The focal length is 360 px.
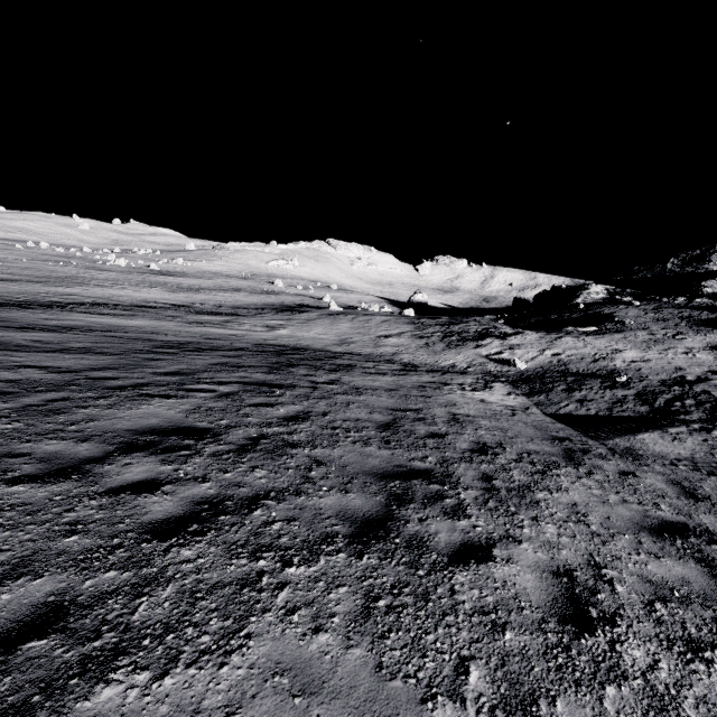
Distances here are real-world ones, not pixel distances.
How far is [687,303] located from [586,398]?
37524 mm

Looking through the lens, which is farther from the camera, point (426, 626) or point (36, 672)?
point (426, 626)

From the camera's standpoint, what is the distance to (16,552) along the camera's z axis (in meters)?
3.21

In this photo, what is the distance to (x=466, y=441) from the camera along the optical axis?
800 cm

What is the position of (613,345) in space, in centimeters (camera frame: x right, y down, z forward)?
(1767, -89, 2486)

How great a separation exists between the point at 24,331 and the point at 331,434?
14.3m

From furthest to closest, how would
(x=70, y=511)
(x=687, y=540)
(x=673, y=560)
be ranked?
(x=687, y=540) > (x=673, y=560) > (x=70, y=511)

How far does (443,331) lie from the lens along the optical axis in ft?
91.9

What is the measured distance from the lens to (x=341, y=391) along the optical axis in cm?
1101

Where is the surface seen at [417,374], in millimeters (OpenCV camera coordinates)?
(2681, 741, 16344)

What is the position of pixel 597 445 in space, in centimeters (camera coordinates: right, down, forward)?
(644, 234, 966)

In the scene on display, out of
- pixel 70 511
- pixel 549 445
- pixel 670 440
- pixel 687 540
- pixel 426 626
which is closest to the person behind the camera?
pixel 426 626

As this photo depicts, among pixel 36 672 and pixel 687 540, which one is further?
pixel 687 540

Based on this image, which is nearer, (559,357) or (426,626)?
(426,626)

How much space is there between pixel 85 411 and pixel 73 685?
5.61m

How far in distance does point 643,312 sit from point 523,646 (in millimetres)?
45894

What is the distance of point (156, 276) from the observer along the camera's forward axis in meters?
56.8

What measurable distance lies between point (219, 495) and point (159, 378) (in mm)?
6348

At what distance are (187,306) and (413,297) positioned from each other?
52.9 m

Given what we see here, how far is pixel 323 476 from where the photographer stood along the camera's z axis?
5.45 meters

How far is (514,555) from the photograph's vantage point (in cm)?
415

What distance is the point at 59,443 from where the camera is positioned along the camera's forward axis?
5371mm

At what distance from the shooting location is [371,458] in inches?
251
